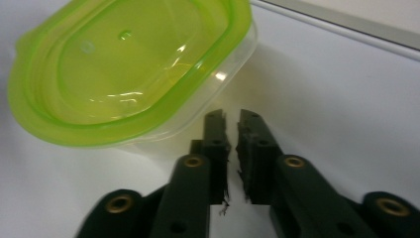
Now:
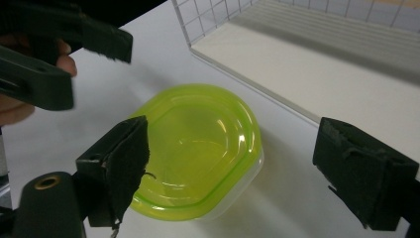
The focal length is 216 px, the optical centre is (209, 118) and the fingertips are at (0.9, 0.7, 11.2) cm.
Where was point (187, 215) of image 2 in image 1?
[119, 135]
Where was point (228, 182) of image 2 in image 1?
[194, 78]
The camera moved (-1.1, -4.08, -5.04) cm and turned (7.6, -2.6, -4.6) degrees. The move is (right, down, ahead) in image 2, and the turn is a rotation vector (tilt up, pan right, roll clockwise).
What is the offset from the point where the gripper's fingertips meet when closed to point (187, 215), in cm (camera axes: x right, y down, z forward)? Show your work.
Same point in image 1: (119, 135)
Lens distortion: small
With the camera's turn undone = (119, 135) rotated by (-7.6, 2.6, 4.6) degrees = (127, 157)
Disparity in x = 127 - 187 = -60 px
Pixels from centre = 127 - 209 = -82 px
Depth = (focal length * move right - pixels from centre * move ahead) / disparity = (216 * (-1.1) - (-82) * (-5.04)) / (-60) = (-237.6 - 413.28) / (-60) = -650.88 / (-60) = 10.8 cm
Right of the camera = (x - centre x) * depth / focal length = (187 - 209) * 10.8 / 216 = -1.1 cm
Down from the camera = (y - centre y) * depth / focal length = (215 - 118) * 10.8 / 216 = 4.9 cm
Offset = (right, down, depth) - fingertips = (-1.1, 4.9, 10.8) - (0.9, 0.7, 11.2) = (-2.0, 4.2, -0.4) cm
Between the fingers? no
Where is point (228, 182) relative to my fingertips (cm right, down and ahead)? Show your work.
Same point in image 1: (194, 78)
Lens distortion: small
With the camera's turn undone = (194, 78) rotated by (-7.6, 2.6, 4.6) degrees = (206, 106)
Disparity in y = 106 - 182 = -76 px
Pixels from centre = 106 - 118 = -12 px
Depth = (focal length * move down - pixels from centre * move ahead) / disparity = (216 * (-4.08) - (-12) * (-5.04)) / (-76) = (-881.28 - 60.48) / (-76) = -941.76 / (-76) = 12.4 cm
Right of the camera = (x - centre x) * depth / focal length = (228 - 209) * 12.4 / 216 = 1.1 cm
Down from the camera = (y - centre y) * depth / focal length = (182 - 118) * 12.4 / 216 = 3.7 cm
Offset = (right, down, depth) - fingertips = (1.1, 3.7, 12.4) - (0.9, 0.7, 11.2) = (0.2, 3.0, 1.2) cm
Between the fingers? no
